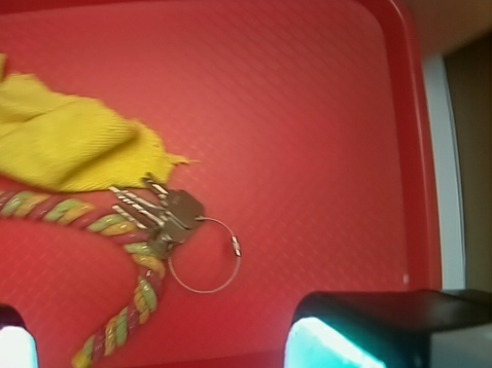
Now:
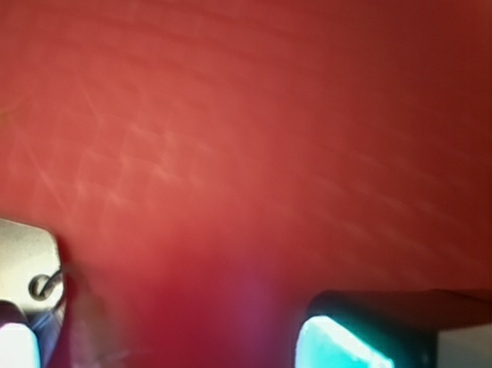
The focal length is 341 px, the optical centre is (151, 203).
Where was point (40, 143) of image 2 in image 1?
[207, 175]
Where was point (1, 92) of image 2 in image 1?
[200, 153]
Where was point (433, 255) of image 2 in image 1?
[305, 257]
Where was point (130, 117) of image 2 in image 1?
[236, 179]
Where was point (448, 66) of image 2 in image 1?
[342, 203]
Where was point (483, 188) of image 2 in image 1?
[332, 245]
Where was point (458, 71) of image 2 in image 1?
[345, 206]
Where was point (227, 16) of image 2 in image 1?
[279, 159]
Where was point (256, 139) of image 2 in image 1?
[270, 201]
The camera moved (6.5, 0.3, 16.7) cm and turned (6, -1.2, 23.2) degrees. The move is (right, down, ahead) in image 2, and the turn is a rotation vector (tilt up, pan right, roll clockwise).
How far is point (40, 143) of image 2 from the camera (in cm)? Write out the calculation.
Same point in image 1: (207, 175)
Lens distortion: small
With the camera's turn undone = (207, 175) rotated by (-6, 1.2, -23.2) degrees = (205, 189)
Shift in x = 205 − 40 = 165 px
Pixels from centre = 205 − 151 = 54 px
Depth = (focal length × move right − pixels from centre × move ahead) ÷ shift = (341 × 6.5 − 54 × 16.7) ÷ 165 = (2216.5 − 901.8) ÷ 165 = 1314.7 ÷ 165 = 8.0 cm
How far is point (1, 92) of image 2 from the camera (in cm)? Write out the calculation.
Same point in image 1: (200, 153)
Lens distortion: small
With the camera's turn undone = (200, 153) rotated by (-6, 1.2, -23.2) degrees = (190, 172)
Shift in x = 190 − 1 = 189 px
Pixels from centre = 190 − 151 = 39 px
Depth = (focal length × move right − pixels from centre × move ahead) ÷ shift = (341 × 6.5 − 39 × 16.7) ÷ 189 = (2216.5 − 651.3) ÷ 189 = 1565.2 ÷ 189 = 8.3 cm
